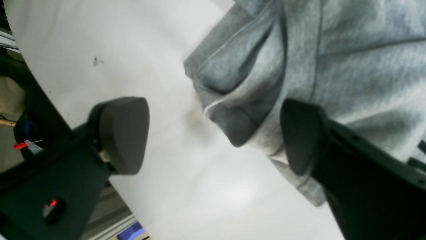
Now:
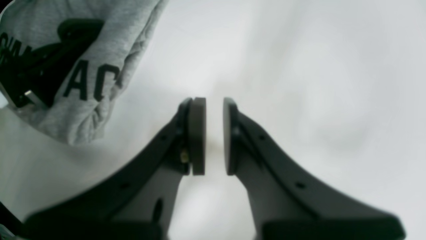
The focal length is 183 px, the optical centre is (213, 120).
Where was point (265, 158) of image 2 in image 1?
on the gripper
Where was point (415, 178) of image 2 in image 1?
out of view
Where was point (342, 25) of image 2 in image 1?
out of view
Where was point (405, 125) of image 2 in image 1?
out of view
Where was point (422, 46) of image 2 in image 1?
out of view
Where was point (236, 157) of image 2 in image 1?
on the gripper
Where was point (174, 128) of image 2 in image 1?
on the gripper
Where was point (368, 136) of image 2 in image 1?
out of view
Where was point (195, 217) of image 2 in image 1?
out of view
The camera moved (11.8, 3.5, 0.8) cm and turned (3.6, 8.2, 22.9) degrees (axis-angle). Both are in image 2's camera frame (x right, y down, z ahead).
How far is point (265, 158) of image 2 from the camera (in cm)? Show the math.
In image 1: it moves with the camera, so can't triangulate
Depth by eye ≈ 6.9 cm
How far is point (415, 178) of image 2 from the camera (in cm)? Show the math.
In image 1: out of view, so can't triangulate
Depth by eye ≈ 16.7 cm
